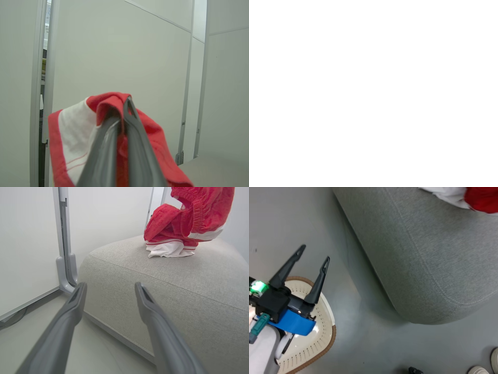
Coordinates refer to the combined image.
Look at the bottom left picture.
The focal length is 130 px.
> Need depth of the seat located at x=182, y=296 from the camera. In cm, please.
28.6 cm.
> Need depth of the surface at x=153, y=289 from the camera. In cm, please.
31.0 cm.
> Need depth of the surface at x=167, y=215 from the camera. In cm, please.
32.8 cm.
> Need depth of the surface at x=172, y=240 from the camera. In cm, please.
38.3 cm.
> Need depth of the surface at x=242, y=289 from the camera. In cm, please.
28.2 cm.
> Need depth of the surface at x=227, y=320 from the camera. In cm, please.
25.3 cm.
